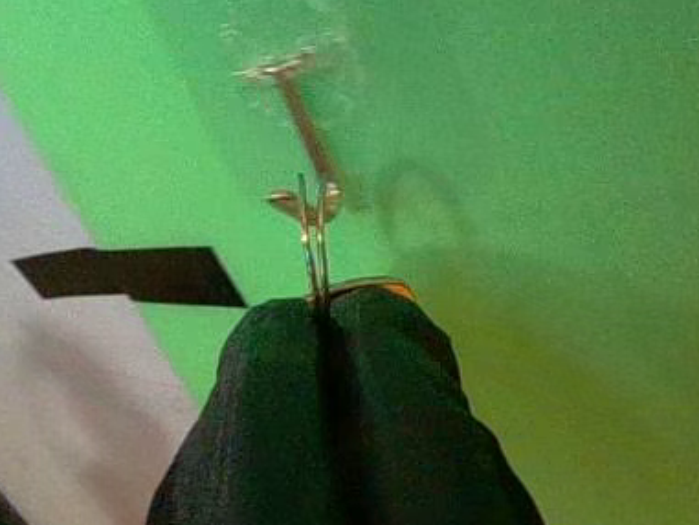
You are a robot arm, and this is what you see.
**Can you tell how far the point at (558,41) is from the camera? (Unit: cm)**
Approx. 9.2 cm

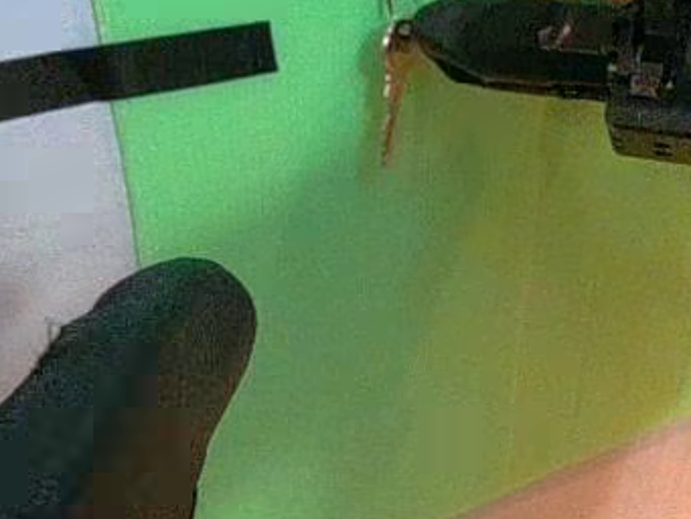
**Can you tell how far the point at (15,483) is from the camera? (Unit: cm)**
Approx. 6.3 cm

